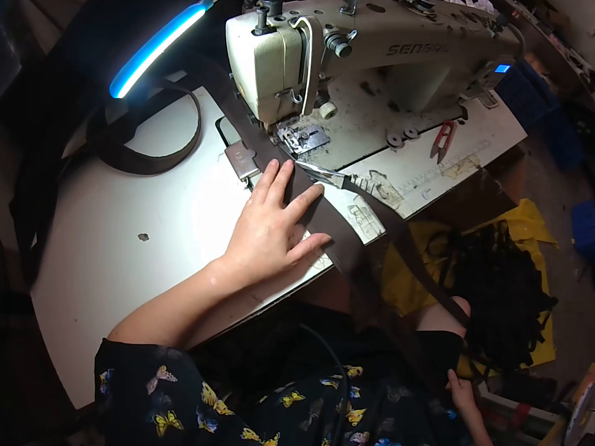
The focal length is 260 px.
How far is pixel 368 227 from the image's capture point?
1.198 feet

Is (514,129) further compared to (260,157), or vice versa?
(514,129)

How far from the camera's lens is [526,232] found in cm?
116.2

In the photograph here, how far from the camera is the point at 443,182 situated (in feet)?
1.292

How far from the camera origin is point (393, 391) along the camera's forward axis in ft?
0.900

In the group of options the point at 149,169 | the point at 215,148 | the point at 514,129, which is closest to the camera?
the point at 149,169

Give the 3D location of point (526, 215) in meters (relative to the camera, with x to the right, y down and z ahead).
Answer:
(1.510, -0.089, 1.238)

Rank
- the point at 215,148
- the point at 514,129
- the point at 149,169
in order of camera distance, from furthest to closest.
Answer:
the point at 514,129, the point at 215,148, the point at 149,169

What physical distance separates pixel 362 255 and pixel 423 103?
307mm

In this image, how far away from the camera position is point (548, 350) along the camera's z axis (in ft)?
3.166

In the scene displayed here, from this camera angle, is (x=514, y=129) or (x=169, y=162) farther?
(x=514, y=129)

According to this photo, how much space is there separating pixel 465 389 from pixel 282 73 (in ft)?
2.251

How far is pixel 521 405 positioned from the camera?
55.6cm

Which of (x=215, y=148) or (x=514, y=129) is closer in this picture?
(x=215, y=148)

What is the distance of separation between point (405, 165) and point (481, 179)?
0.625 metres

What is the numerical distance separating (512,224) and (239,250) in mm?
1607

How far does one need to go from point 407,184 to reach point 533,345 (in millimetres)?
1630

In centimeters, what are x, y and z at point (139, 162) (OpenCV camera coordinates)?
(-24.1, -9.5, 33.5)

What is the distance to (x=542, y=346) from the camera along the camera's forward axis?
0.972m

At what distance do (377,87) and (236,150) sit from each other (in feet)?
0.959

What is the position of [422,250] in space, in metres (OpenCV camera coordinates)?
(0.569, 0.118, 1.086)

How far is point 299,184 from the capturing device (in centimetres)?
37.0

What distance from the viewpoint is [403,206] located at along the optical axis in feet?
1.238
